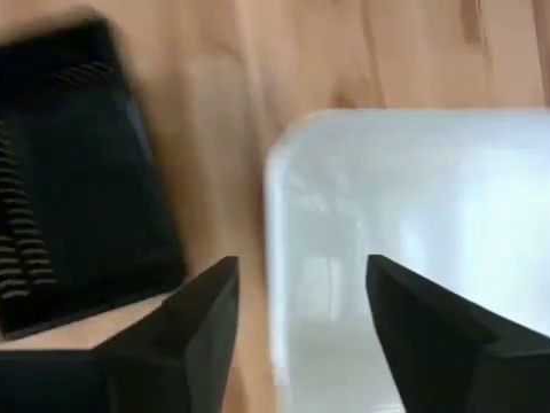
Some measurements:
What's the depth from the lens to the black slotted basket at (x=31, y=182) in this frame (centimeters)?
25.4 centimeters
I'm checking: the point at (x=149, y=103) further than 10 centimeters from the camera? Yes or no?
yes
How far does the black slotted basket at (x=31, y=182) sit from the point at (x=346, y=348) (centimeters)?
25.4 centimeters
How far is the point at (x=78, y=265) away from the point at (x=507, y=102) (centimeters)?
33.4 centimeters
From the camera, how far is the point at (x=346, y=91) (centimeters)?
27.0 centimeters
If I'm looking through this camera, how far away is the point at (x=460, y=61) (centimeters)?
27.3 centimeters
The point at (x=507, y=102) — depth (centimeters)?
27.7 centimeters
